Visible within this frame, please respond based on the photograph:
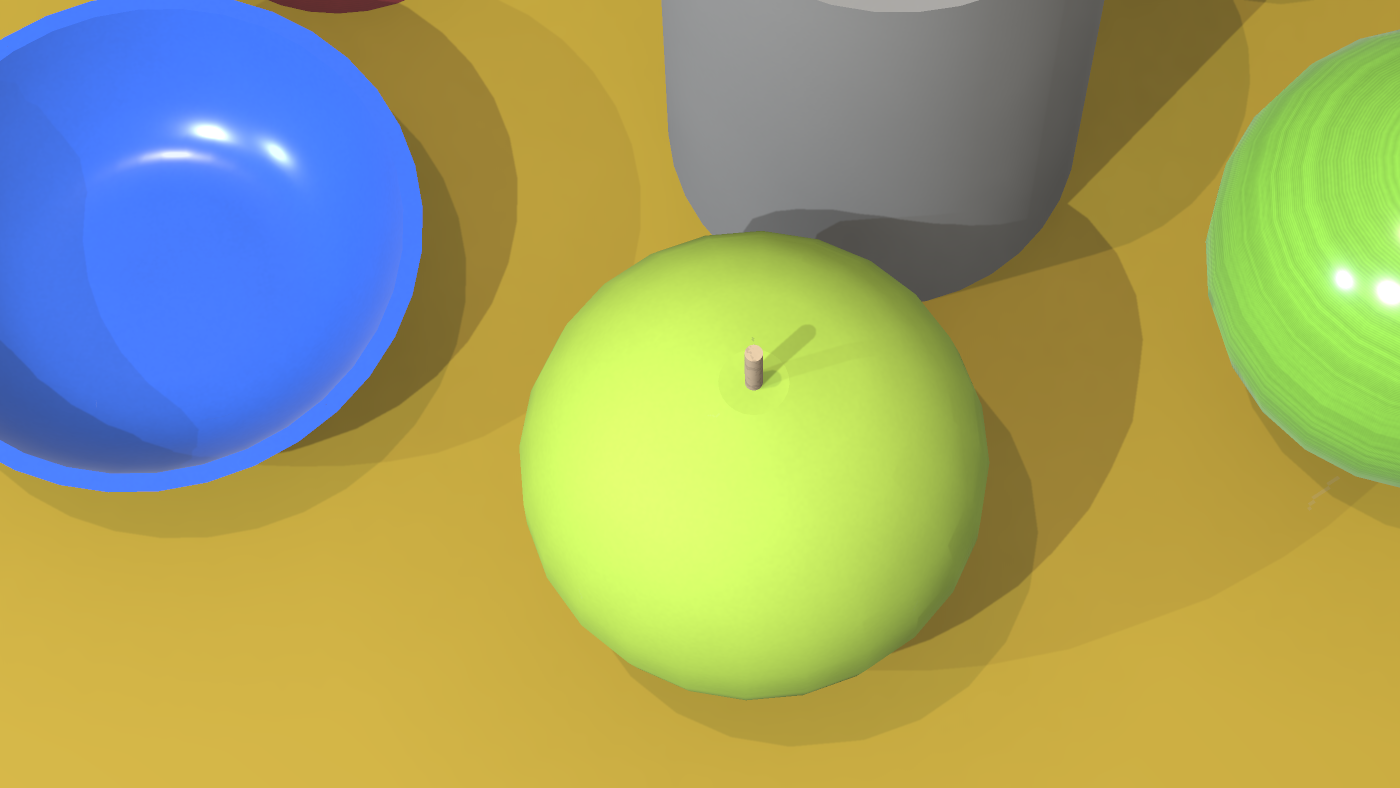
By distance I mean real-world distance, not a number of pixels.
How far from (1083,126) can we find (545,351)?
96mm

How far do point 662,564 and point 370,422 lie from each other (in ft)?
0.273

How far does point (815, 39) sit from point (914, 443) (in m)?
0.058

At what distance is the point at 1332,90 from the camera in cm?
49.1

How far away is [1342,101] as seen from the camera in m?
0.488

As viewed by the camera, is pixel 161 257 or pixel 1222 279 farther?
pixel 161 257

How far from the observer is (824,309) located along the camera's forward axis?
47.4 cm

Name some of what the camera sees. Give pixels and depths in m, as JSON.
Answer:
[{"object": "bowl", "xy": [190, 240], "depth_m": 0.542}]

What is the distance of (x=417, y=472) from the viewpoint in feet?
1.741

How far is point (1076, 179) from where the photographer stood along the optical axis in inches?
21.59

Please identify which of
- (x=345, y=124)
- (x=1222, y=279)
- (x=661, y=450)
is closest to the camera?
(x=661, y=450)

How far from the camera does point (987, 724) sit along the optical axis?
51.3 cm

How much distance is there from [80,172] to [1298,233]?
0.196 metres

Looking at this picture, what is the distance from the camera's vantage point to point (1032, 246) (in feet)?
1.785

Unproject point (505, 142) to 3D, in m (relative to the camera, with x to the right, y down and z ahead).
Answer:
(-0.032, -0.041, 0.552)

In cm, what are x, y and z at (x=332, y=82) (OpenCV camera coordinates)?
(-5.8, -4.9, 53.4)

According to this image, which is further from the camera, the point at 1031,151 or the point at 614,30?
the point at 614,30

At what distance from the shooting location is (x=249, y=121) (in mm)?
545
